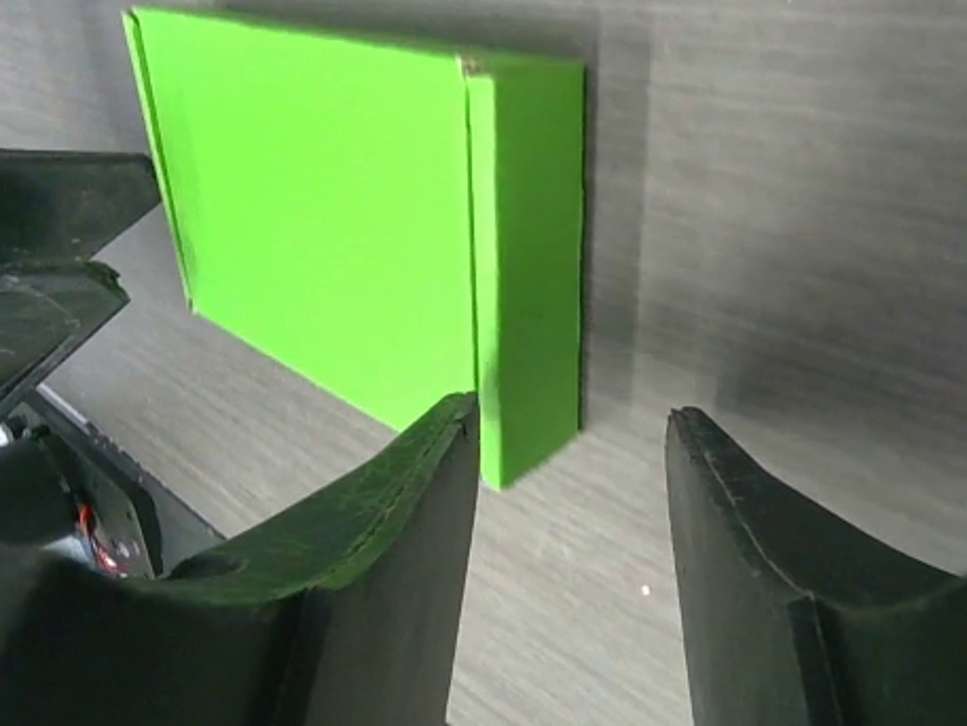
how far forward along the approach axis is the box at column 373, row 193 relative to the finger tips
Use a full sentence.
The approach depth from the fingertips to the box at column 373, row 193 is about 3.8 centimetres.

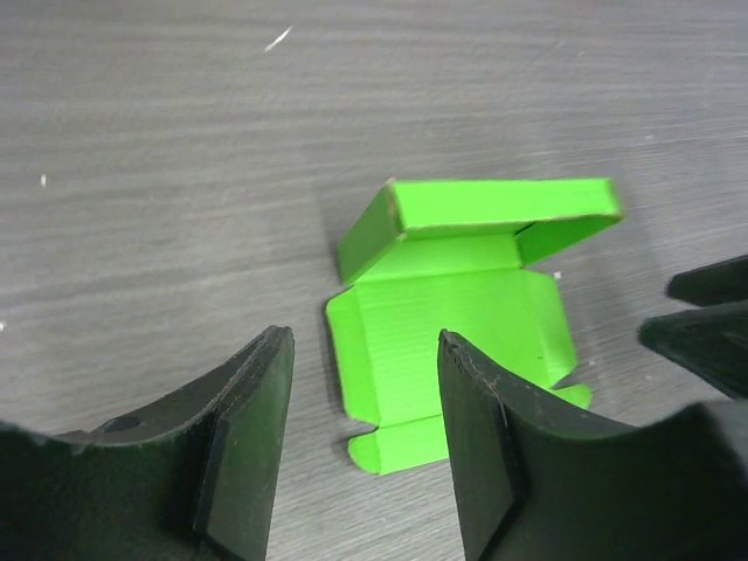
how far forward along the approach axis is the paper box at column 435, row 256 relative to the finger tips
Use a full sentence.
The approach depth from the fingertips to the paper box at column 435, row 256 is about 11.1 centimetres.

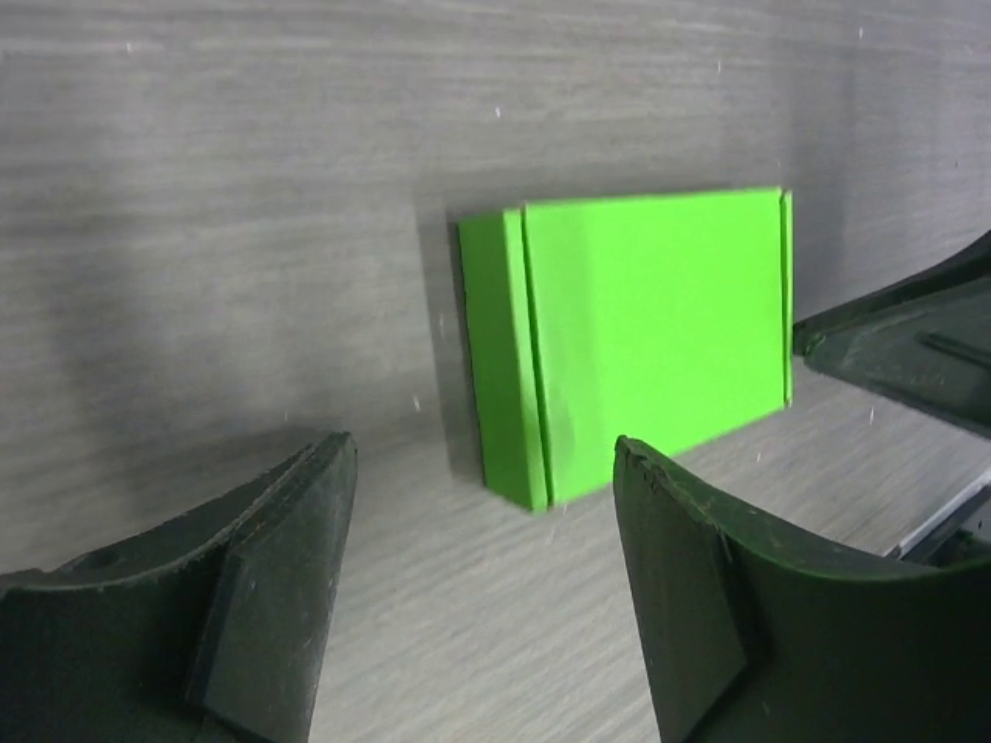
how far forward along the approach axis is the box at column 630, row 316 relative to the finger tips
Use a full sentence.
The approach depth from the fingertips to the box at column 630, row 316 is about 4.4 centimetres.

